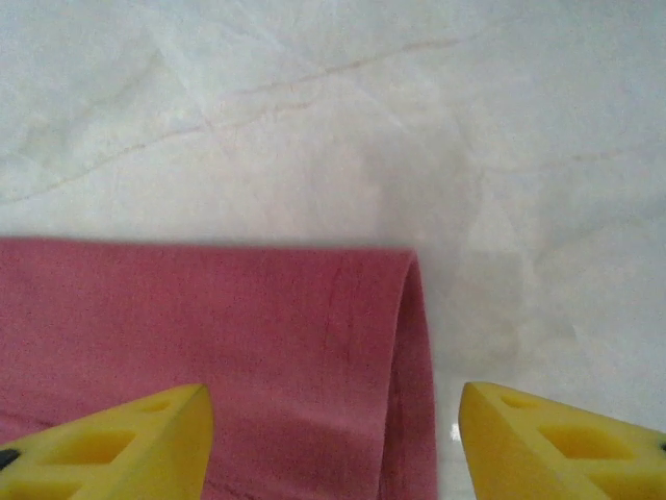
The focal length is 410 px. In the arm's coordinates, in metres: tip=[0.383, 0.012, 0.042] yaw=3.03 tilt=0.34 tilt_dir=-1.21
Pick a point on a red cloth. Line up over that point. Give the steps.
Red cloth: at (306, 341)
Going straight down, the gripper lands at: (345, 369)
Error right in the image ≈ -0.011 m
Error up in the image ≈ 0.007 m
Image right, in the arm's axes = (cos(yaw), sin(yaw)) = (cos(3.03), sin(3.03)) = (-0.994, 0.111)
Image up, in the arm's axes = (-sin(yaw), cos(yaw)) = (-0.111, -0.994)
Move = error right × image right + error up × image up = -0.011 × (-0.994, 0.111) + 0.007 × (-0.111, -0.994) = (0.010, -0.008) m
Target = tip + move = (0.383, 0.012) + (0.010, -0.008) = (0.393, 0.004) m
Distance to move = √(0.010² + (-0.008)²) = 0.013 m
Lined up before moving (within 0.02 m)? 0.013 < 0.02, so yes
